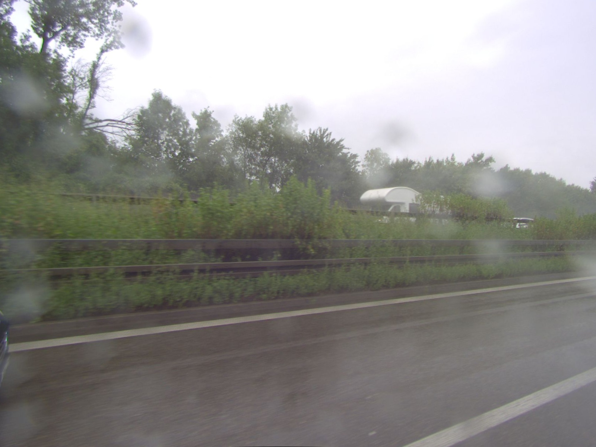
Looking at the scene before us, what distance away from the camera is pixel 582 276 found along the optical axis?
1248cm

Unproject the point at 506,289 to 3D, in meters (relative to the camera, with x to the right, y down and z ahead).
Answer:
(6.59, 2.01, 11.90)

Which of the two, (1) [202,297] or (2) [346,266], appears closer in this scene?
(1) [202,297]

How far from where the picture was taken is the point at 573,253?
1440 centimetres

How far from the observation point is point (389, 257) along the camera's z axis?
934 centimetres

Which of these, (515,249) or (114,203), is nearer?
(114,203)

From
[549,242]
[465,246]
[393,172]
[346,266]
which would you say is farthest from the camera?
[393,172]

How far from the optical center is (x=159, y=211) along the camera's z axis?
22.2 ft

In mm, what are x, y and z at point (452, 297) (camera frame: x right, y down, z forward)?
(4276, 1961, 10375)

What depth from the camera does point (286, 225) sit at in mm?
7615

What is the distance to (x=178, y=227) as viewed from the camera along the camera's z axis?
23.2ft

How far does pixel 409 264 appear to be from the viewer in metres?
9.53

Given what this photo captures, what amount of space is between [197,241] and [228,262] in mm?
959

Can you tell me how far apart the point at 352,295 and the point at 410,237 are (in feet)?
11.8

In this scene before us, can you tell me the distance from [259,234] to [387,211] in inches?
223

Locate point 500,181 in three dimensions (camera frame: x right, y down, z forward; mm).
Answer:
(28548, -5715, 53304)

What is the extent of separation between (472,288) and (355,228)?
3956 mm

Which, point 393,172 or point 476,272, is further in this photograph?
point 393,172

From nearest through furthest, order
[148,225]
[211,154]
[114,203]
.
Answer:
[148,225]
[114,203]
[211,154]

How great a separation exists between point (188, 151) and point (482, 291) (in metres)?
26.1

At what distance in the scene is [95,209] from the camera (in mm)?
6679

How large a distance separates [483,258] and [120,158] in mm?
32019

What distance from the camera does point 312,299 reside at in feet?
24.4
